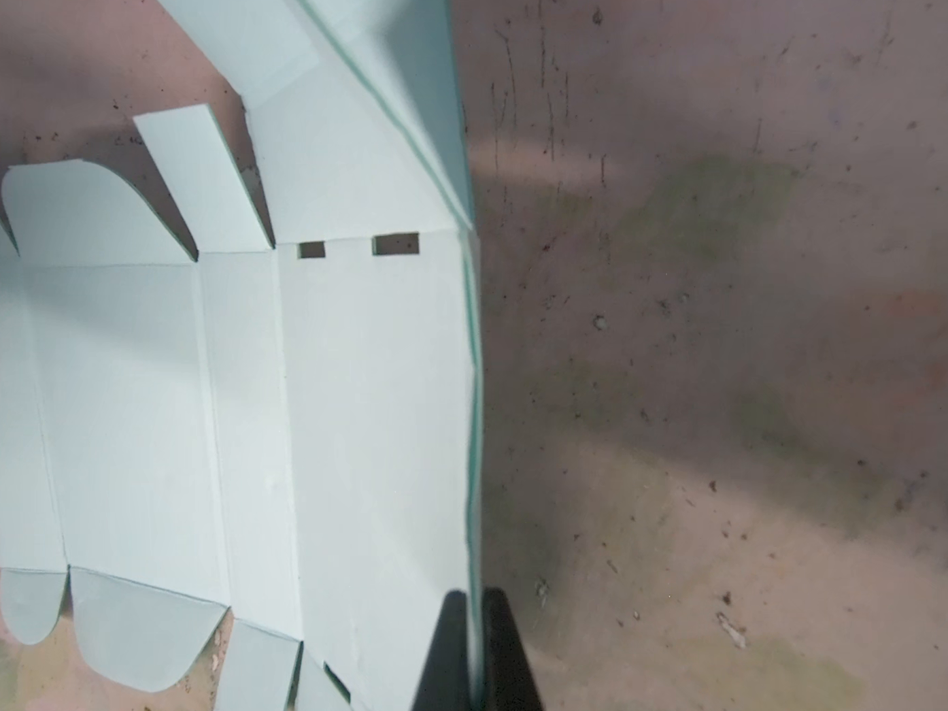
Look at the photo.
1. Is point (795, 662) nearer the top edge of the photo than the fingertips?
No.
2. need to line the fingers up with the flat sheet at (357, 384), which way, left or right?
Left.
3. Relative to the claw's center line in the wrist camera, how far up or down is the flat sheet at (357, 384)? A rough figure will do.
Up: 22 mm.
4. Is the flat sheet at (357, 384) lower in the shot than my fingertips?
No.
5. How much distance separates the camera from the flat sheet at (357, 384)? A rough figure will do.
128 mm.
